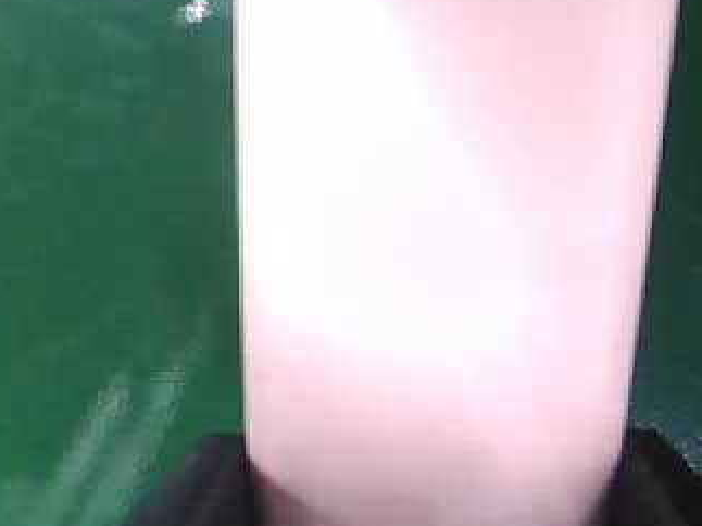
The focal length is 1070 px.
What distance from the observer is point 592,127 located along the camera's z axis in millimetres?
98

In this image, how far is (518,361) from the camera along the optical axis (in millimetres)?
104

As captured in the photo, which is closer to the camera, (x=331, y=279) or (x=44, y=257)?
(x=331, y=279)

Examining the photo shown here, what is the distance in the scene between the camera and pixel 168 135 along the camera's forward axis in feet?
0.521

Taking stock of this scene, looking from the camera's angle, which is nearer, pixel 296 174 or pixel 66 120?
pixel 296 174

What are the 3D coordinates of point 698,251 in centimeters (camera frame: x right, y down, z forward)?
(5.1, -0.2, 15.5)

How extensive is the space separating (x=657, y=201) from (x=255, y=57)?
72 millimetres

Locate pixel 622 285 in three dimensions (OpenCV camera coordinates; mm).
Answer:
(28, 2, 109)

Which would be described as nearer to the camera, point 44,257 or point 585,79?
point 585,79

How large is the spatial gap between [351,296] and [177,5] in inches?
2.56

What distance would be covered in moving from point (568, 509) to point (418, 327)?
28mm

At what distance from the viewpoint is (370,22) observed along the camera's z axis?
9.4cm

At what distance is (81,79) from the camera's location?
6.17 inches

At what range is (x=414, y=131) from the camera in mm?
96

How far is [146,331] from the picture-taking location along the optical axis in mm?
174

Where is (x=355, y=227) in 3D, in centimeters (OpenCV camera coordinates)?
(0.0, -0.3, 10.1)

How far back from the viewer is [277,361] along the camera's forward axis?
0.112m

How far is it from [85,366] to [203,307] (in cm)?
2.3

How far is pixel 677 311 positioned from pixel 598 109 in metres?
0.071

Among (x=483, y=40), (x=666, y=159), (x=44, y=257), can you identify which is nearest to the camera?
(x=483, y=40)

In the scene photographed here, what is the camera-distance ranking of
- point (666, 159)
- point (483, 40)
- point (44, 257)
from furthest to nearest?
1. point (44, 257)
2. point (666, 159)
3. point (483, 40)

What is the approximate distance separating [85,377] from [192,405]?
0.058ft

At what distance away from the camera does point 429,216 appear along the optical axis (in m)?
0.099
